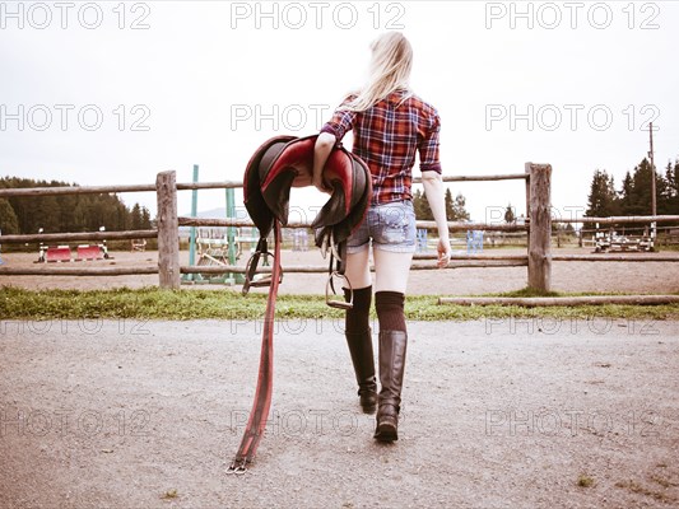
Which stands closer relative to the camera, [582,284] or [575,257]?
[575,257]

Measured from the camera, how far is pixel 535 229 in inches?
256

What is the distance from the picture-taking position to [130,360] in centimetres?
352

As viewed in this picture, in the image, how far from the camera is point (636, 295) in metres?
5.90

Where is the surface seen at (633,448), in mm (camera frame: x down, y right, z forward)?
(812, 1231, 2047)

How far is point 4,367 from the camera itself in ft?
11.1

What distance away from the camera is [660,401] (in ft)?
8.62

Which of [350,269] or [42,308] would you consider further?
[42,308]

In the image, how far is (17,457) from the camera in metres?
2.05

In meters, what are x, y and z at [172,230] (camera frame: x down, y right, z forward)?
(-0.31, -2.20, 6.65)

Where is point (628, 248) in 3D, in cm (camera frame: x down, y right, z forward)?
(-29, 1462, 2476)

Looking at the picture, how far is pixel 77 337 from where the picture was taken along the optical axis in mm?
4233

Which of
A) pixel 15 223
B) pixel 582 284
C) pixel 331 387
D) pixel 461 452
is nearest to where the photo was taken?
pixel 461 452

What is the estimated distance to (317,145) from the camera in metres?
2.03

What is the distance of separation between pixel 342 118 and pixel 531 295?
16.0 ft

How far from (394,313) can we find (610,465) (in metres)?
1.05

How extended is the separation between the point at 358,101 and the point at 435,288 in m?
6.90

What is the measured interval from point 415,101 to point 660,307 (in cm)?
479

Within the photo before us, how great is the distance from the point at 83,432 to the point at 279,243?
49.7 inches

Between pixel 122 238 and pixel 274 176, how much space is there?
18.2 feet

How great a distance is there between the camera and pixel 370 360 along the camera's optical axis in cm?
253

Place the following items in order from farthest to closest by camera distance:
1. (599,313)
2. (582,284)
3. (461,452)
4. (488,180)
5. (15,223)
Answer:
(15,223), (582,284), (488,180), (599,313), (461,452)

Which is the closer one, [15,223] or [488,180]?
[488,180]
